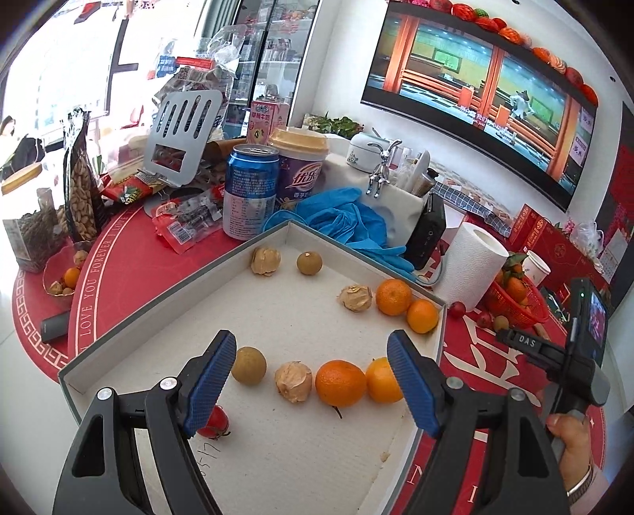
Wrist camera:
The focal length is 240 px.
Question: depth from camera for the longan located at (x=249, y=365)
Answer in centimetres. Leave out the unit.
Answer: 14.9

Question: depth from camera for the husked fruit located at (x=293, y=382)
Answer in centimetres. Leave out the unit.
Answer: 14.4

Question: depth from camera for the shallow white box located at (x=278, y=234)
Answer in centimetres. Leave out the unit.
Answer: 27.5

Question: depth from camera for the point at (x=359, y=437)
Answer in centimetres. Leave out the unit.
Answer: 14.1

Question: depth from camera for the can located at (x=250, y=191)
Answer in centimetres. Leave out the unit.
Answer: 24.6

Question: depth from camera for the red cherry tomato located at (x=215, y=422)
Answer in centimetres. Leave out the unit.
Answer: 11.3

